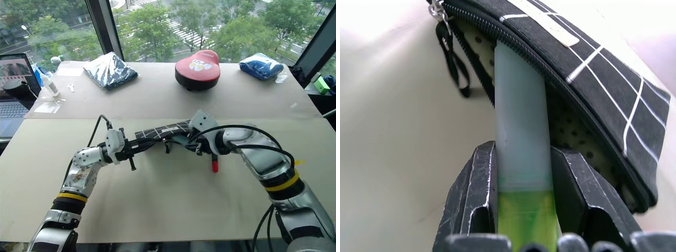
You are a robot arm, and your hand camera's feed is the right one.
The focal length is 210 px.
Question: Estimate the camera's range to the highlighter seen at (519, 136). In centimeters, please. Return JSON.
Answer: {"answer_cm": 9}

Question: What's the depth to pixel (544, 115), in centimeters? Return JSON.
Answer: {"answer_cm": 9}

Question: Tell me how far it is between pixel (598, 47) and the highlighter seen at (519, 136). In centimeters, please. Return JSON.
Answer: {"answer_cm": 9}

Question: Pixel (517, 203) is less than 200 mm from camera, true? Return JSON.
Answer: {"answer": true}

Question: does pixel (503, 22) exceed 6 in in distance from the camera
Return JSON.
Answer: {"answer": false}

